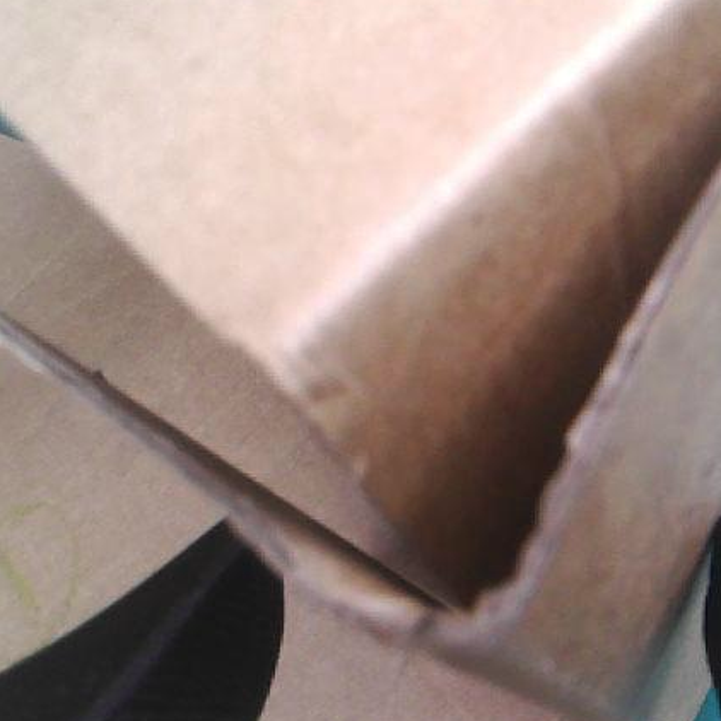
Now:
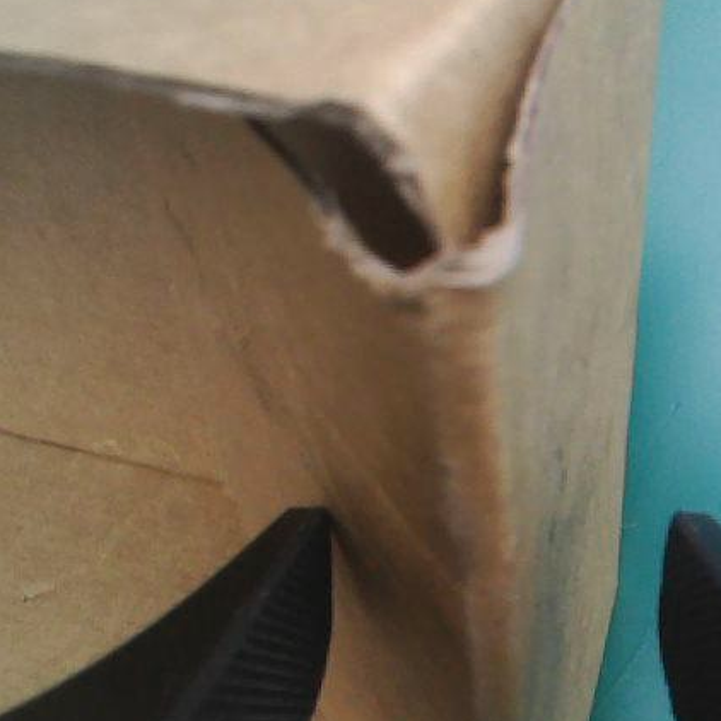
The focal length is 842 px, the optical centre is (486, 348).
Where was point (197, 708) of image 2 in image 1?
on the gripper
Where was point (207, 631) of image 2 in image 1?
on the gripper
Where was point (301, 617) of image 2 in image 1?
on the gripper
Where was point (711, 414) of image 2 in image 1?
out of view
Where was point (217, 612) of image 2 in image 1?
on the gripper
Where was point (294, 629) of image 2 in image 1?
on the gripper
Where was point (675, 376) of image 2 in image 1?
out of view
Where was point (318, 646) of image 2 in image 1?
on the gripper
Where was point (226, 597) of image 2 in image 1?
on the gripper
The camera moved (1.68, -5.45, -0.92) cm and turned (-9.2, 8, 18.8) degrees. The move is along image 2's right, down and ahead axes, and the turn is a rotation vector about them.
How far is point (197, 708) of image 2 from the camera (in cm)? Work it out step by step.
Match in image 1: it moves with the camera, so can't triangulate
Depth ≈ 7.2 cm
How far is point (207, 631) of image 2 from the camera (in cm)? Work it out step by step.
Match in image 1: it moves with the camera, so can't triangulate
Depth ≈ 8.5 cm
